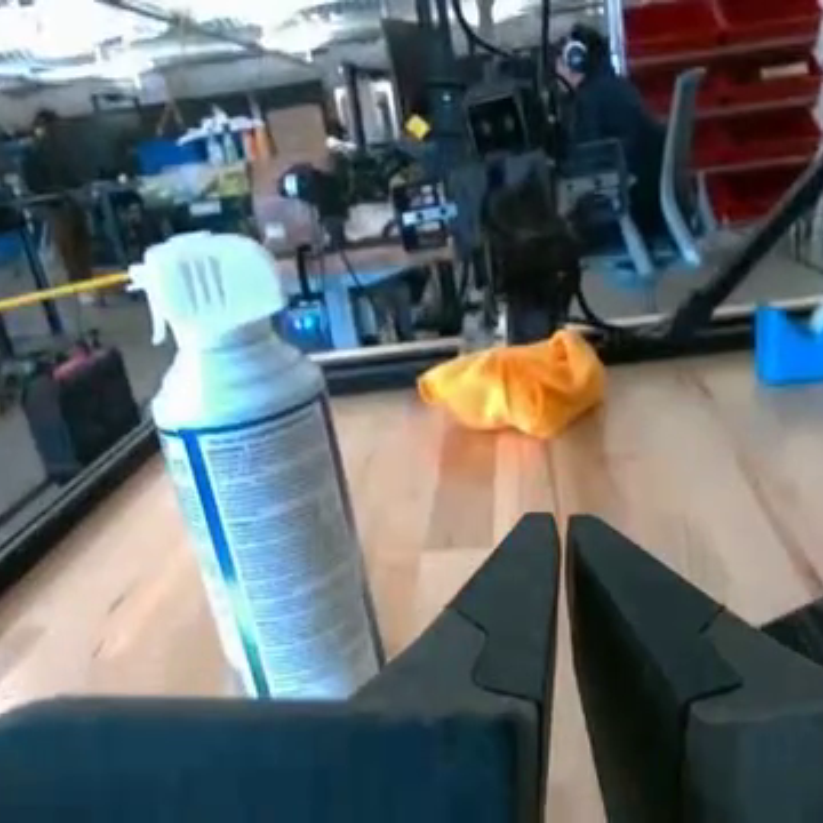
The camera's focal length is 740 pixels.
**What is the true length of the cloth at (517, 387), not its size in pixels, in centimeters? Number only.**
13.9

**Not the length, the width: how wide is the cloth at (517, 387), in centimeters? Number only.**
7.6

**I'd like the distance from the camera to the cloth at (517, 387). Measure in centimeters. Number only.**
61.9

